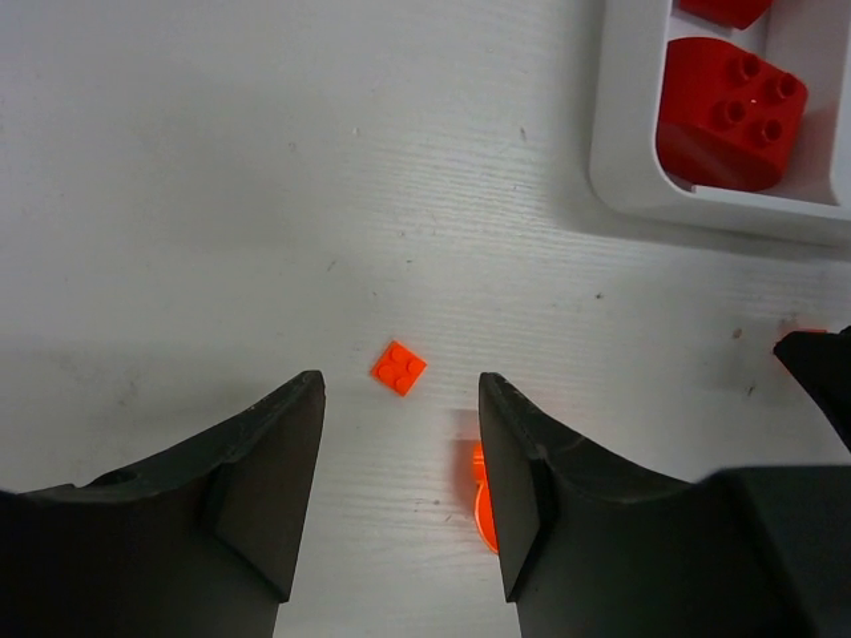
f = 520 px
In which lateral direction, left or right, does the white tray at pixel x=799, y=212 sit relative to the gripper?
right
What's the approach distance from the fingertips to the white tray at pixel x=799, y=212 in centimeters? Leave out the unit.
6.5
